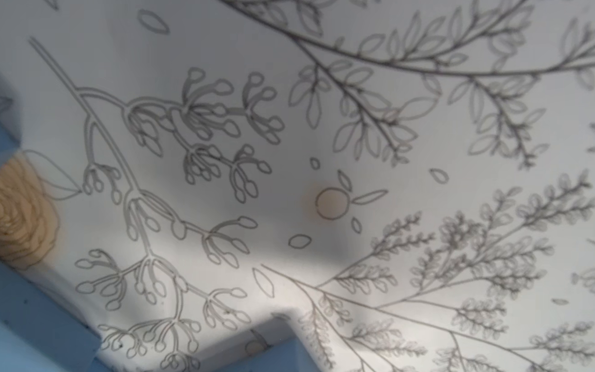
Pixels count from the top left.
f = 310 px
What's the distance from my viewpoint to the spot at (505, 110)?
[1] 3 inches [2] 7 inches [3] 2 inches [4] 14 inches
[1]
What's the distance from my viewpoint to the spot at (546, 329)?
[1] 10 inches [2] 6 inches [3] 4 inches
[3]
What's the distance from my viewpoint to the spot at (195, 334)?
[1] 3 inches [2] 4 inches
[2]
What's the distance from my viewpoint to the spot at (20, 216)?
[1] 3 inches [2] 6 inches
[1]
